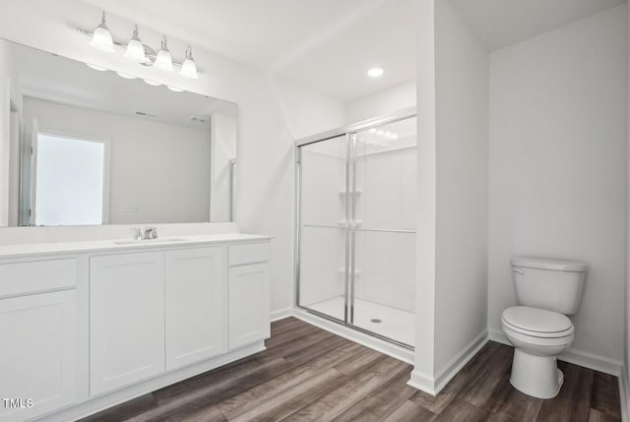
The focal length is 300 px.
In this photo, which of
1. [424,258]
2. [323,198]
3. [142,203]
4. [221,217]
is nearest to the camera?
[424,258]

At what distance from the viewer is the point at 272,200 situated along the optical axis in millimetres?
2930

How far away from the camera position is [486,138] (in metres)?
2.48

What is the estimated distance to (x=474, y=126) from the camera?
7.45 ft

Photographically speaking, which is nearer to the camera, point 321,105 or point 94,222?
point 94,222

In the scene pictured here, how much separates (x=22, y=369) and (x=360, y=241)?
7.97 ft

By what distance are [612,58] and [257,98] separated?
106 inches

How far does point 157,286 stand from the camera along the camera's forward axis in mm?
1723

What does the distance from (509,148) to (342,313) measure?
205cm

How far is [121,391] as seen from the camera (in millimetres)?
1641

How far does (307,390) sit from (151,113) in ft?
7.27

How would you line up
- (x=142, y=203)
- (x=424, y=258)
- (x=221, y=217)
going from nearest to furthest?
(x=424, y=258), (x=142, y=203), (x=221, y=217)

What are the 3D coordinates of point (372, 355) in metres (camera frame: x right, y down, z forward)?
(0.43, 1.08, 2.22)

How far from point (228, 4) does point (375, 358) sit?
2.67 m

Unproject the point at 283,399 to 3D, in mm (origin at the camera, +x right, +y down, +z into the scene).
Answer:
(-183, 1079, 1691)

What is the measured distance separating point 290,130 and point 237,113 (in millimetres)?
617

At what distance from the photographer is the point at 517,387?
5.89 feet

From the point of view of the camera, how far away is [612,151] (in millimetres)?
1990

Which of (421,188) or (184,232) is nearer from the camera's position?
(421,188)

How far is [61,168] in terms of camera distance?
6.12 feet

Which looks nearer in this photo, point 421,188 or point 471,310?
point 421,188

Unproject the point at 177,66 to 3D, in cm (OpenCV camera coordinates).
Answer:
(-107, -112, 230)

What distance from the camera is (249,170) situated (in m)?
2.77
